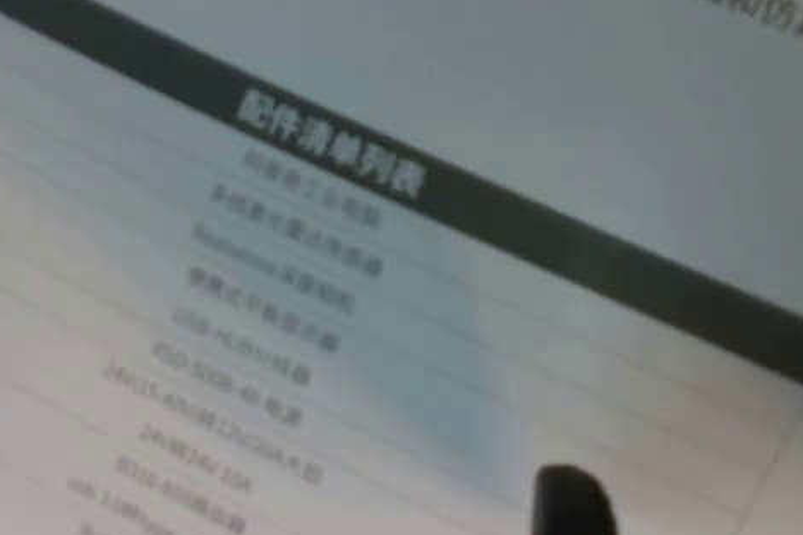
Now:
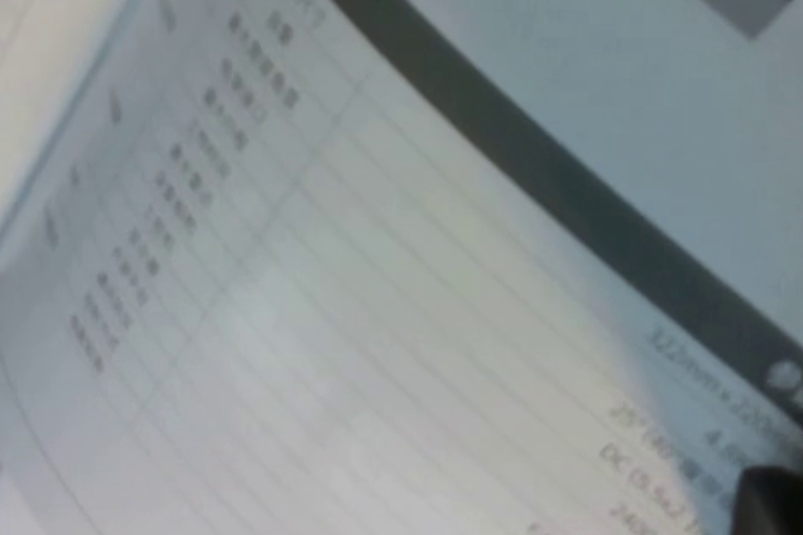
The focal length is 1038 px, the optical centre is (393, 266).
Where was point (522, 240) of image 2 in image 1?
out of view
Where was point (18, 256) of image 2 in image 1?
out of view
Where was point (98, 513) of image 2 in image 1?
out of view
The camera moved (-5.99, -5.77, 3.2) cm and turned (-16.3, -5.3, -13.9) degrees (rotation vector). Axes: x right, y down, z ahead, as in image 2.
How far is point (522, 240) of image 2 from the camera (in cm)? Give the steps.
In image 1: out of view, so can't triangulate
Estimated depth: about 13.1 cm
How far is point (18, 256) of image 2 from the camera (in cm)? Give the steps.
In image 1: out of view, so can't triangulate
Estimated depth: about 20.4 cm
